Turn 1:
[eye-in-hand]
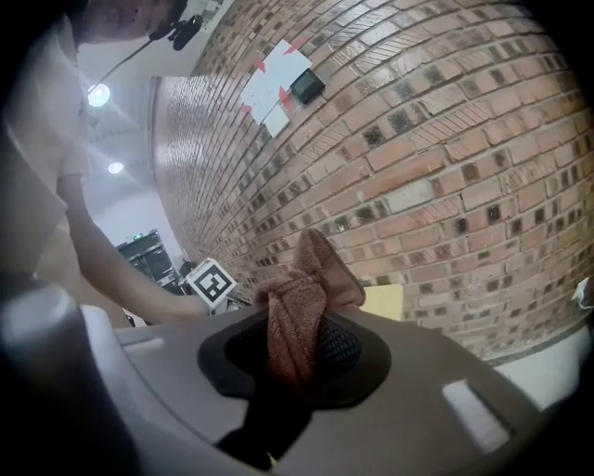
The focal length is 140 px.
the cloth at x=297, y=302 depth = 8.2 cm.
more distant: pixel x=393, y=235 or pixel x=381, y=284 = Pixel x=381, y=284.
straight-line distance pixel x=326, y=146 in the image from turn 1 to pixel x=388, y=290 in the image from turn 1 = 49.1 cm.
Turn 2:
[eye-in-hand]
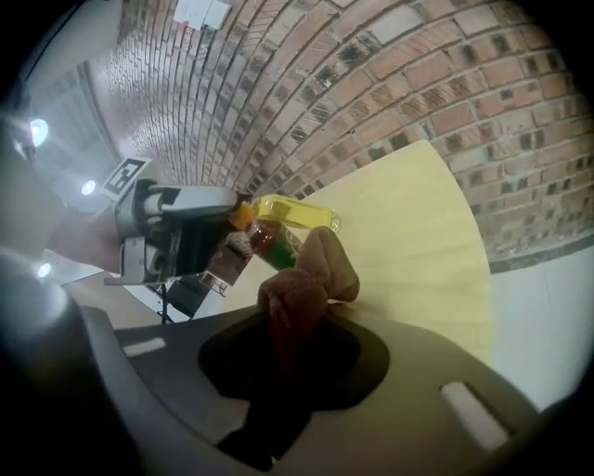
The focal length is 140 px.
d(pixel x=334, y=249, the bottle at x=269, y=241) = 8.3 cm.
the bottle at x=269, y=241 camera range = 16.2 cm.
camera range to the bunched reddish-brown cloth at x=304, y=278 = 9.2 cm.
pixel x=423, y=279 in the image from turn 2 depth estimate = 10.3 cm.
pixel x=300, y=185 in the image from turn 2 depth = 56.1 cm.
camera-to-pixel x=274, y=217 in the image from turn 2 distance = 19.0 cm.
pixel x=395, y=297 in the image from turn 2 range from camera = 11.3 cm.
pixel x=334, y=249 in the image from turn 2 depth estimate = 10.6 cm.
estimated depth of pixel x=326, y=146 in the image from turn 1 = 37.2 cm.
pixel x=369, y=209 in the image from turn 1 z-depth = 37.5 cm.
